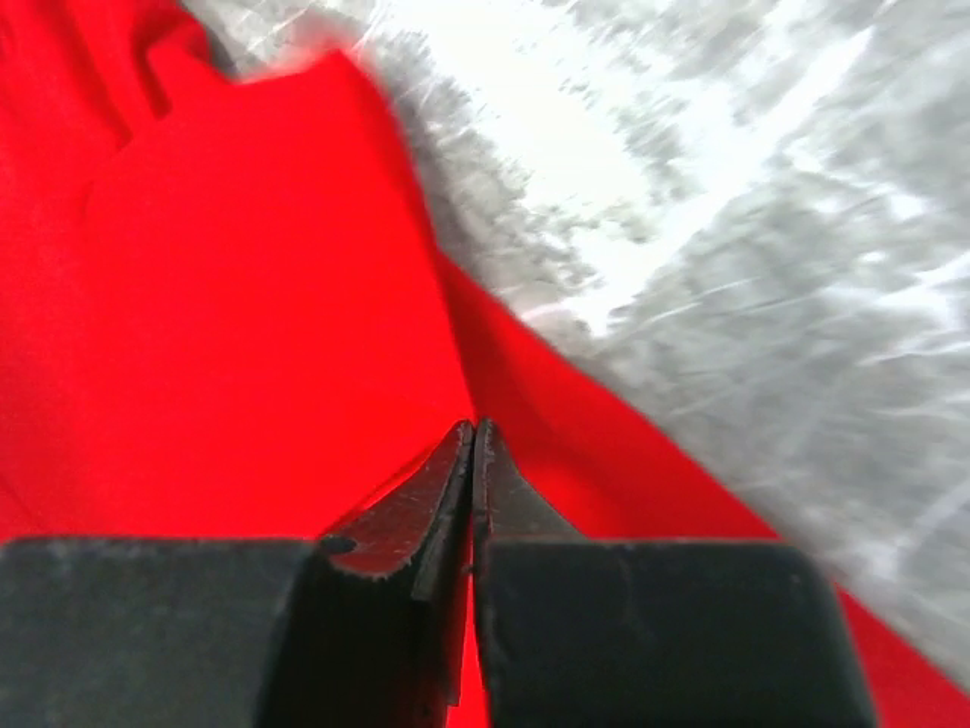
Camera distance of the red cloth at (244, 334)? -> 191 millimeters.
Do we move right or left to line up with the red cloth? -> Left.
